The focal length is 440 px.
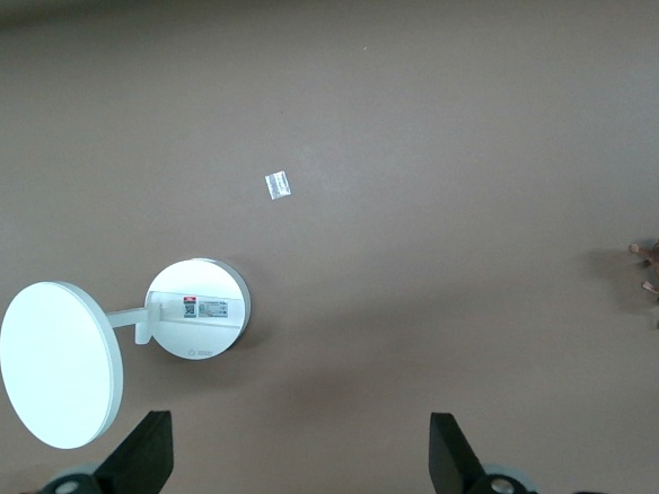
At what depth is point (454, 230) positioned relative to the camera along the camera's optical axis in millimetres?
537

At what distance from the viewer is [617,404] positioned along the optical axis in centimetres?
54.3

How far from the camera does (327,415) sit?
546 mm

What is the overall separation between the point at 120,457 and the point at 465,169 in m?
0.50

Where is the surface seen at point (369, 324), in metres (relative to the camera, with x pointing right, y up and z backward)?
(0.050, -0.096, -0.541)

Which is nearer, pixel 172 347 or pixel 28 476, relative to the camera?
pixel 172 347

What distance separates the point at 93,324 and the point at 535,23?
1.871ft

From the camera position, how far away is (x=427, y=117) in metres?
0.53

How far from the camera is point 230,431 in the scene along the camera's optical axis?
547 millimetres

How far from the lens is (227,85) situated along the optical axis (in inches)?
20.95

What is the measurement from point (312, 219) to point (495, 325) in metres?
0.26

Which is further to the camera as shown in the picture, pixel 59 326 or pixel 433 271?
pixel 433 271

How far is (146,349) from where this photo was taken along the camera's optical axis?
1.784 feet

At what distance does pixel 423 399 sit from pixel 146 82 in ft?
1.70

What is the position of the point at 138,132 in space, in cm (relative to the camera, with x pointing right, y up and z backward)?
(-23.3, 14.0, -53.4)

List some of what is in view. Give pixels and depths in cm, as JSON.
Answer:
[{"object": "small paper scrap", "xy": [278, 185], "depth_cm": 53.6}]

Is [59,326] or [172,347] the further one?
[172,347]

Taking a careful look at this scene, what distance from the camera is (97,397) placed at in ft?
0.97
